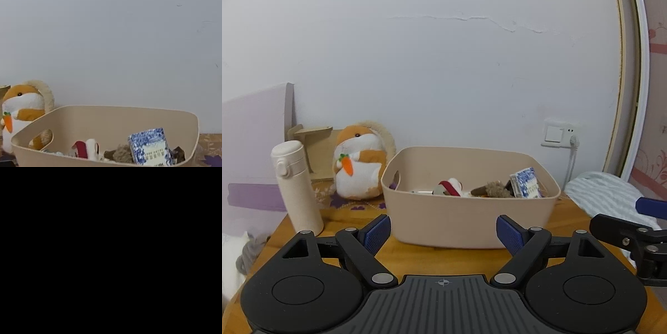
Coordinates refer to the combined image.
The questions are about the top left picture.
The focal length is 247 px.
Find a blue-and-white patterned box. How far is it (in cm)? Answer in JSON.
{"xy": [150, 151], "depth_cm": 32.5}
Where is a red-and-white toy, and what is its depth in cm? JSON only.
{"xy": [85, 148], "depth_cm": 41.1}
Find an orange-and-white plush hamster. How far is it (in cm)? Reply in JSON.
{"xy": [22, 109], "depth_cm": 50.7}
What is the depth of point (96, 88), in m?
0.643
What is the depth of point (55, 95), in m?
0.664
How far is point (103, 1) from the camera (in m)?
0.560
